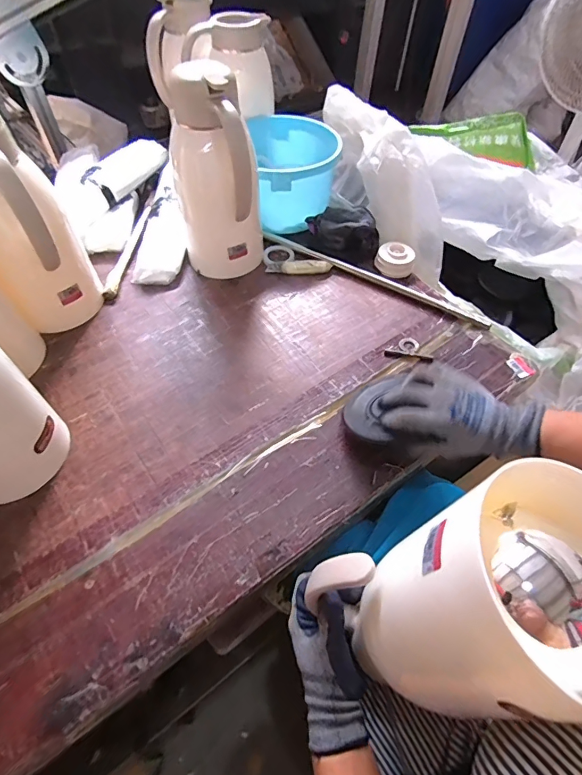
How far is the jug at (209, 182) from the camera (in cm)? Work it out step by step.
Opposite edges: (198, 60), (231, 279)
Actual size ≈ 32.0 cm
Size in pixels = √((231 - 198)² + (279 - 60)²) = 221 px
Focal length ≈ 420 px
Depth = focal length · actual size / size in pixels = 420 · 32.0 / 221 = 60.8 cm
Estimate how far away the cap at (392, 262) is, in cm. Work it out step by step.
Opposite edges: (374, 261), (415, 261)
Actual size ≈ 7.0 cm
Size in pixels = 415 - 374 = 41 px
Depth = focal length · actual size / size in pixels = 420 · 7.0 / 41 = 71.7 cm
